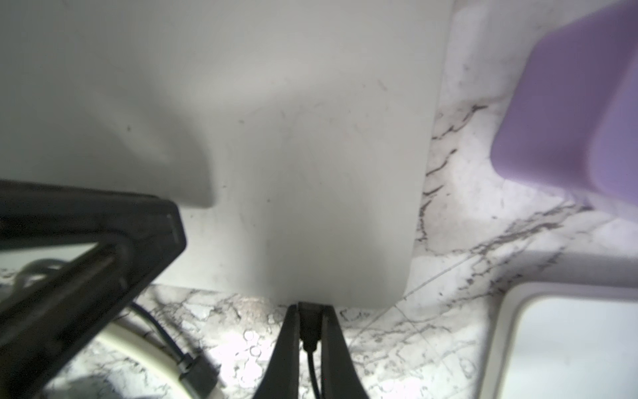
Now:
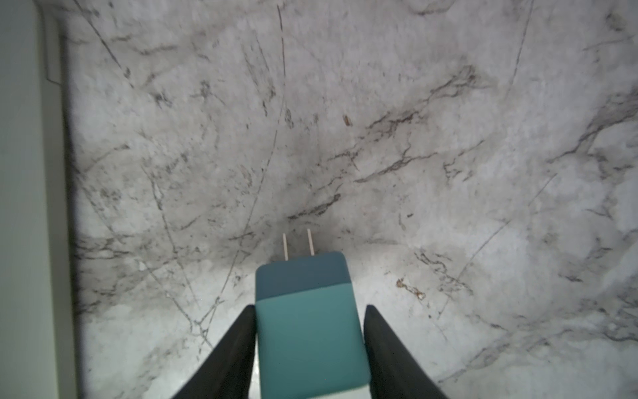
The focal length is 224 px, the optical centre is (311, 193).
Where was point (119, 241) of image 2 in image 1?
out of view
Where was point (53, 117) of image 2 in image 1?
out of view
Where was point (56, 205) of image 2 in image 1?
out of view
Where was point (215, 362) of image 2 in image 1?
on the gripper
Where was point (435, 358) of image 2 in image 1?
out of view
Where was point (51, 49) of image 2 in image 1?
out of view
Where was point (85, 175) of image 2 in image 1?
out of view
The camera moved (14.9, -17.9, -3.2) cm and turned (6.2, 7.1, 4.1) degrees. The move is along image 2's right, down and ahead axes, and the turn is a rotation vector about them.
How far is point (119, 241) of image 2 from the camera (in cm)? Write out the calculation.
Same point in image 1: out of view, so can't triangulate
Depth ≈ 11.0 cm
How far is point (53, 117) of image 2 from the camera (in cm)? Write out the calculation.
Same point in image 1: out of view, so can't triangulate
Depth ≈ 9.8 cm
